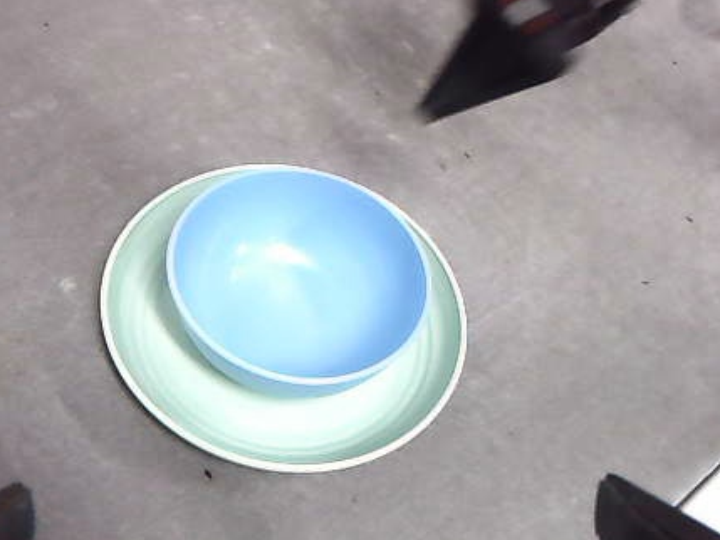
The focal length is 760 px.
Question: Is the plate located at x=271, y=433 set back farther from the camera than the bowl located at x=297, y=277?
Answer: Nope.

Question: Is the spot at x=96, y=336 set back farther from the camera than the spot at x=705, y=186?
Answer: Nope.

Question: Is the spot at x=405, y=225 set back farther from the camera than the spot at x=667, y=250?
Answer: Nope.

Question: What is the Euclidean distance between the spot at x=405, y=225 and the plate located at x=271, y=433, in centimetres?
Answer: 13.9

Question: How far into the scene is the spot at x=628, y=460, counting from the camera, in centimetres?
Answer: 42.9

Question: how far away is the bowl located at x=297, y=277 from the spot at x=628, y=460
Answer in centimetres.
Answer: 21.3

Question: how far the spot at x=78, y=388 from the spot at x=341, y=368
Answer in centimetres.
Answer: 13.7

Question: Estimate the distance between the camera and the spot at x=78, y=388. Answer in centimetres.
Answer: 38.0

